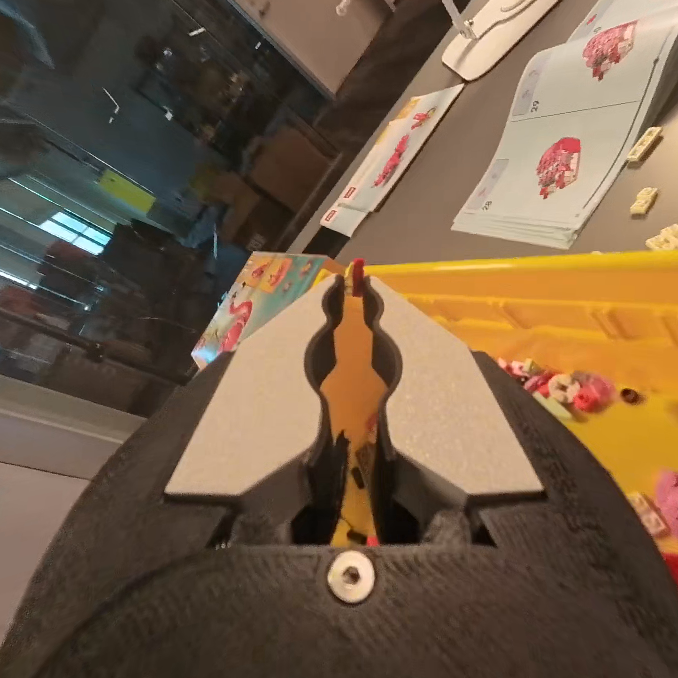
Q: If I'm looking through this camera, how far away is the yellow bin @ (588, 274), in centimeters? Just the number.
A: 13.6
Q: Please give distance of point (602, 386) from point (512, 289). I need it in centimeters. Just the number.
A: 8.2
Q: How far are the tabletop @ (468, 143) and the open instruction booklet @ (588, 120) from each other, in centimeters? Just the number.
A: 14.0
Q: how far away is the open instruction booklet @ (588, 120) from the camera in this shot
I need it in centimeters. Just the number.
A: 27.3
